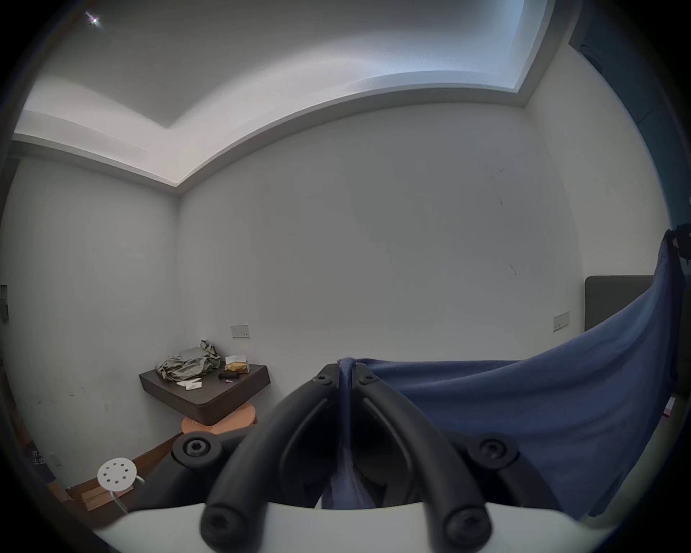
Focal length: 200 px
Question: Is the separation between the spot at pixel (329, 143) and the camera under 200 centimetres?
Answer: Yes.

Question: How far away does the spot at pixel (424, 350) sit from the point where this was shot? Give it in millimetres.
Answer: 1021 millimetres.

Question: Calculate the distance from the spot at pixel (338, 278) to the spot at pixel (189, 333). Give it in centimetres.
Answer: 149.6 centimetres.

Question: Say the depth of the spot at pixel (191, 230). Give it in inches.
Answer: 57.2 inches.

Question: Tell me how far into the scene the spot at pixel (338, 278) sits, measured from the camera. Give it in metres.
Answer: 1.139 metres.

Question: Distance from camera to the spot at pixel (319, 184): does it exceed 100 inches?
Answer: No.

